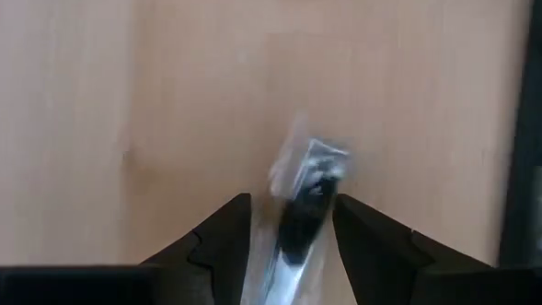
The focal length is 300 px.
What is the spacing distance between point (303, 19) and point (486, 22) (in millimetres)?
78

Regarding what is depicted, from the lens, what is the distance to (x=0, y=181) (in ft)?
0.33

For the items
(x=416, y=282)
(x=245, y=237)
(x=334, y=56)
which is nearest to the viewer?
(x=416, y=282)

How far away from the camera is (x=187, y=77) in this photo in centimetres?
10.7

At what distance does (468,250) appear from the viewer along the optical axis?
5.07 inches

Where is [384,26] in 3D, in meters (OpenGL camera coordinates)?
(0.044, 0.049, -0.117)

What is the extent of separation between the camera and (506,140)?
12.9 cm

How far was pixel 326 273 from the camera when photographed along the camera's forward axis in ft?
0.39

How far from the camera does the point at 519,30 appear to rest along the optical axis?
0.414 feet

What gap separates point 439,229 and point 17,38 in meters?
0.17

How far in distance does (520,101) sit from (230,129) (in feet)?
0.41

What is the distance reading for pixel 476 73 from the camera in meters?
0.12

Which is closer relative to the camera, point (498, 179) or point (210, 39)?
point (210, 39)

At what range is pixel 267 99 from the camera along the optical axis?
11.2 centimetres

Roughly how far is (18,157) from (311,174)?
10.4 centimetres

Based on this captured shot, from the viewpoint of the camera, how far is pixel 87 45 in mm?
102

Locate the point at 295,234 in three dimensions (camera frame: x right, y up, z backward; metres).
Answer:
(0.009, -0.031, -0.114)

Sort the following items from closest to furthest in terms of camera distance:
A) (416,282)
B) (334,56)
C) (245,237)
(416,282) → (245,237) → (334,56)

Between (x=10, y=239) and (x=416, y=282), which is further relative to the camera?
(x=10, y=239)

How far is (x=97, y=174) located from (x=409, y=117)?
121 mm

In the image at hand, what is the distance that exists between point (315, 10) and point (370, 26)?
0.02 m

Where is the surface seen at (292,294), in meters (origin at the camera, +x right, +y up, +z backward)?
(0.008, -0.056, -0.117)

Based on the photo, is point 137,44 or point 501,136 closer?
point 137,44
